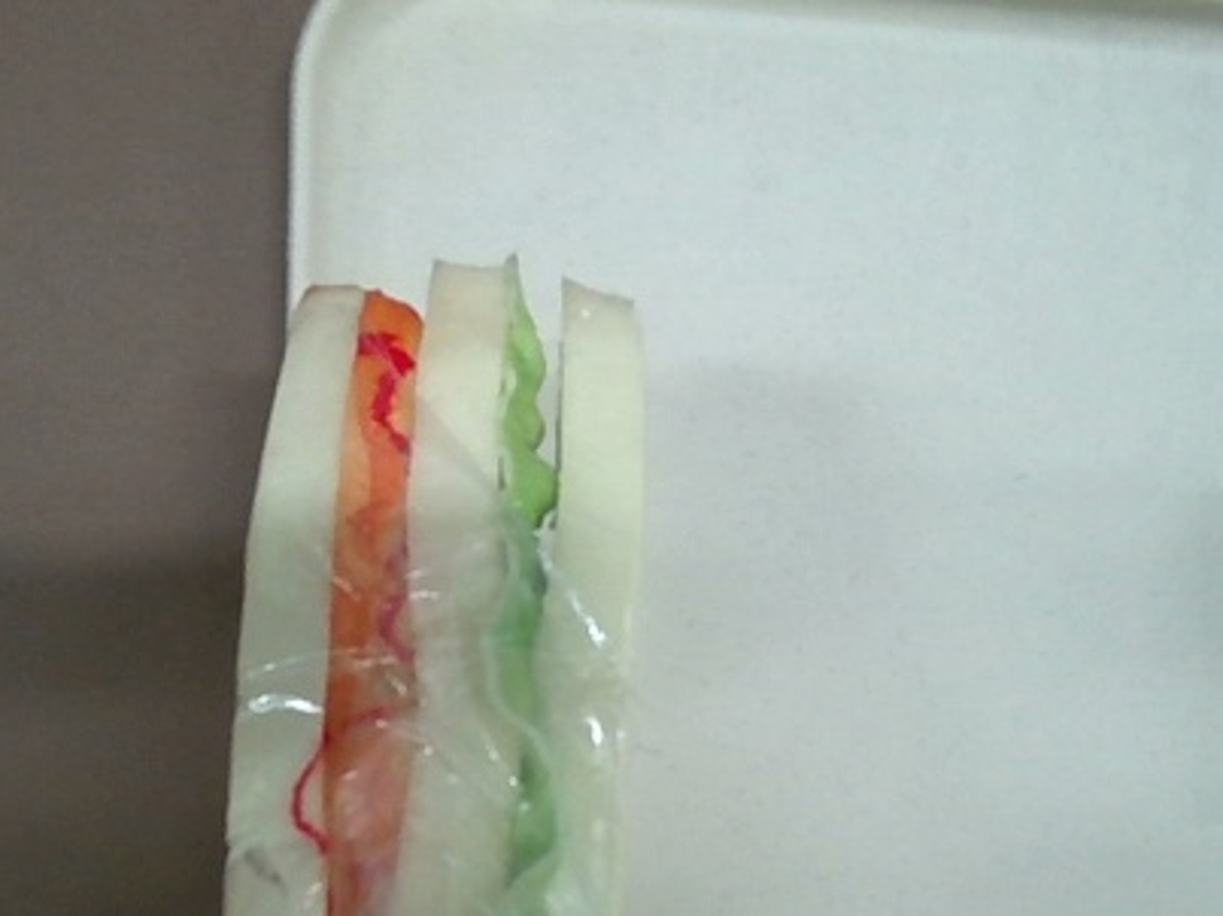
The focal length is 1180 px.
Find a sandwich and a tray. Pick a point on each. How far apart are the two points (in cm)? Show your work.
Sandwich: at (435, 735), depth ~ 11.5 cm
Tray: at (996, 374), depth ~ 25.0 cm
Gap in the image plane ~ 11.5 cm
Depth gap = 25.0 - 11.5 = 13.5 cm
Straight-line distance = sqrt(gap in the image plane**2 + depth gap**2) = sqrt(11.5**2 + 13.5**2) = 17.7 cm
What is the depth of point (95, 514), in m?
0.240
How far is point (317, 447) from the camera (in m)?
0.122
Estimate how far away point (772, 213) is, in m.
0.241
